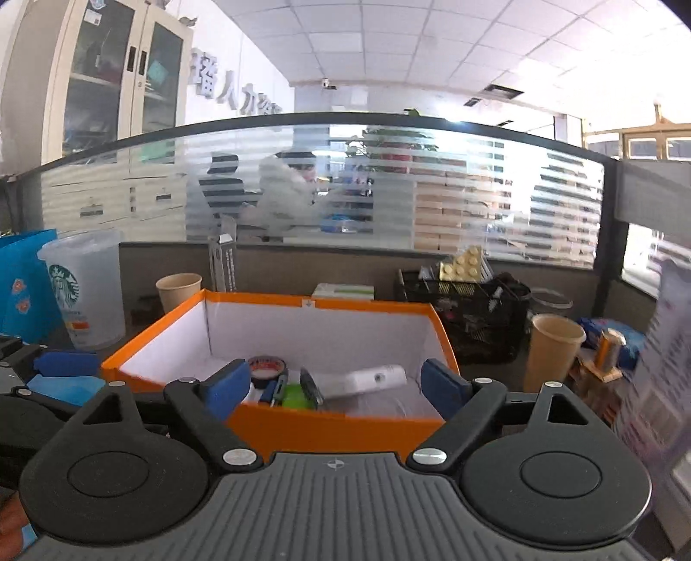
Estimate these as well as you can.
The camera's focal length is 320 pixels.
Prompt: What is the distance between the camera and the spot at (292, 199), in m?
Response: 0.509

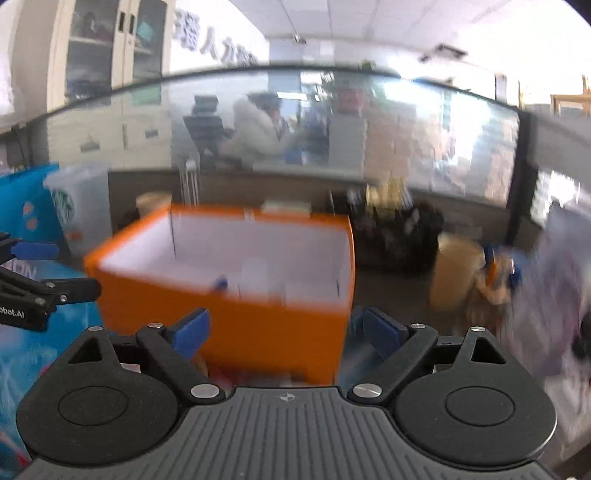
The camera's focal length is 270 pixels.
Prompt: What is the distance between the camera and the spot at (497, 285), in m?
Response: 0.242

